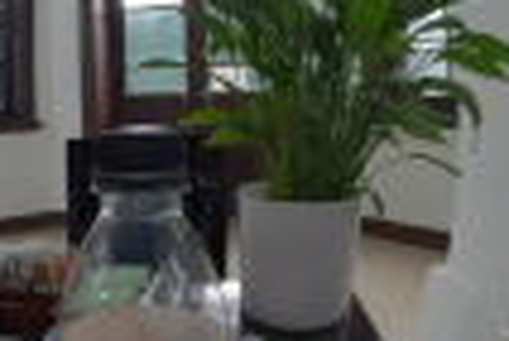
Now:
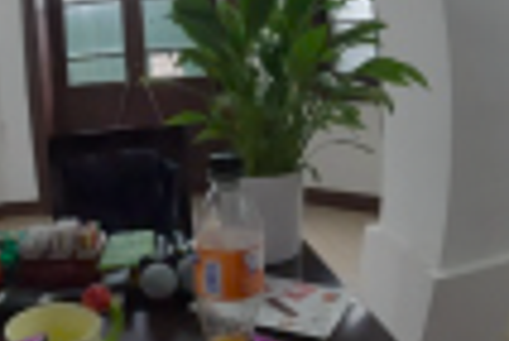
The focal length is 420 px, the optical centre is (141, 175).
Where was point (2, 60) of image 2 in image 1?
[57, 64]
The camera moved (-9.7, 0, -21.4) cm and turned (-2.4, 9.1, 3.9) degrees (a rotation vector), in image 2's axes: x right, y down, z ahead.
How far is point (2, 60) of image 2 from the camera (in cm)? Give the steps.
In image 1: (57, 64)
Lens distortion: too large to triangulate
Depth by eye ~ 343.3 cm
